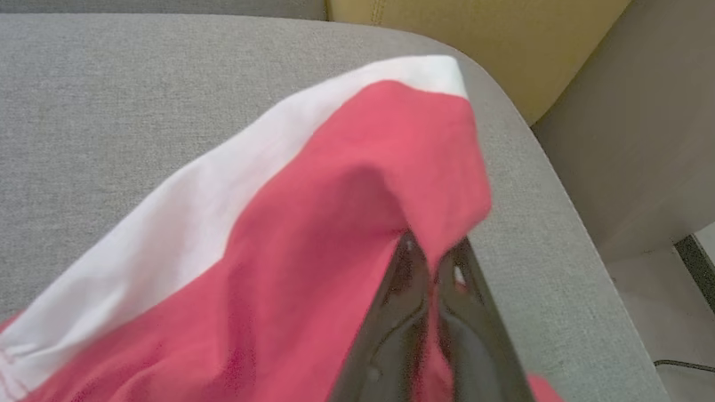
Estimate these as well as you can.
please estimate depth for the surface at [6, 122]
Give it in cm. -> 22.0
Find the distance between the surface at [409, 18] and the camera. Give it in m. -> 0.397
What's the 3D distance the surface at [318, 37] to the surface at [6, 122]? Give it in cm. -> 17.6
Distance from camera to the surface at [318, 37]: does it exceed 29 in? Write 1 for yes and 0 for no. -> 0
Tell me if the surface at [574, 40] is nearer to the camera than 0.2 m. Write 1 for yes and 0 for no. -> 0
